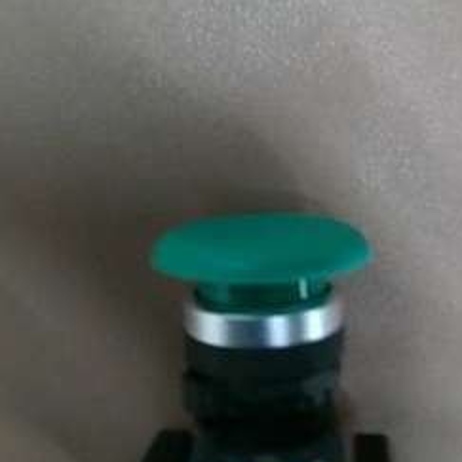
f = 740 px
**Roughly how long would you say the green-capped button located at (270,261) is?
Options: 3.7 cm | 7.8 cm | 34.9 cm | 16.5 cm**
3.7 cm

**Please report the distance between the lens and the green-capped button located at (270,261).
Options: 12.5 cm | 26.6 cm**
12.5 cm

